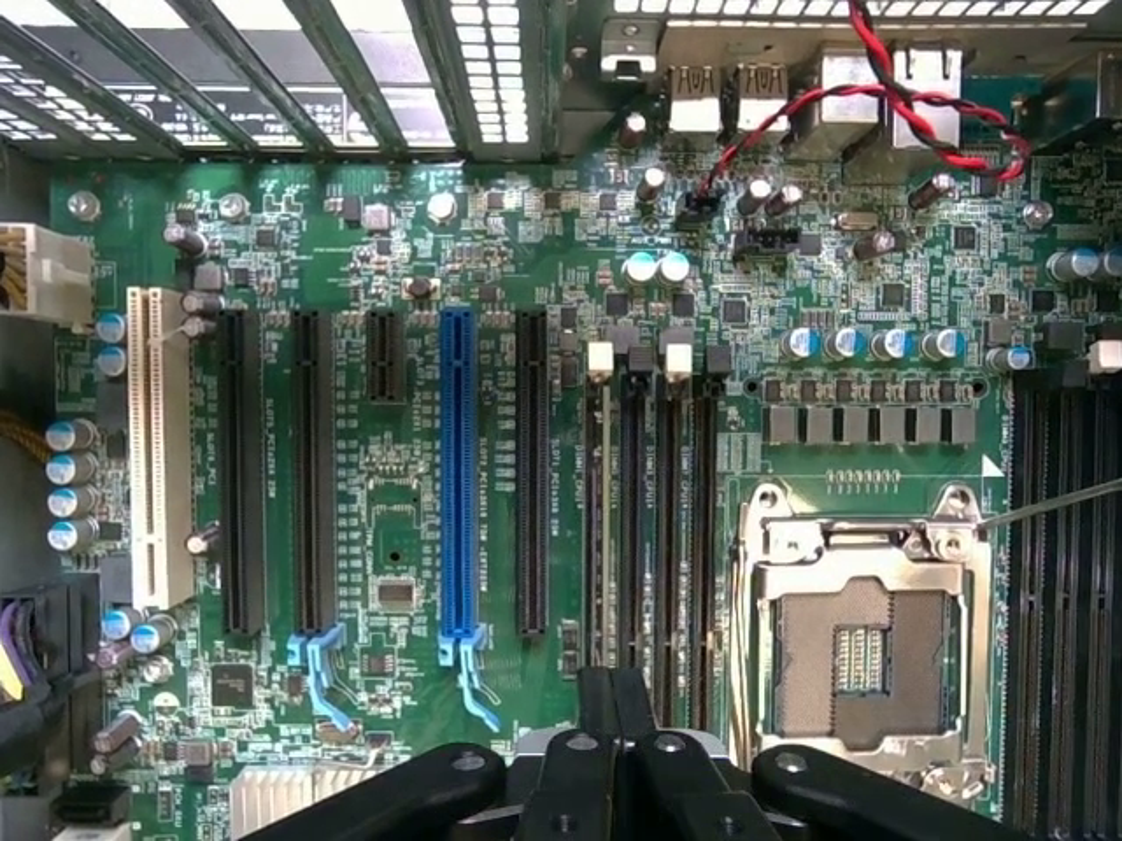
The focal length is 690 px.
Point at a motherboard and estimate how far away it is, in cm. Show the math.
Pixel: (458, 437)
Edge pixels: (90, 500), (1008, 473)
Size in the image = √((1008 - 90)² + (500 - 473)²) = 918 px
Real size ≈ 26.6 cm
Depth = focal length · real size / size in the image = 690 · 26.6 / 918 = 20.0 cm
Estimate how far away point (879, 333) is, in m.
0.195
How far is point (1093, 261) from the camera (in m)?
0.192
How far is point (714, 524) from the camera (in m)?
0.198
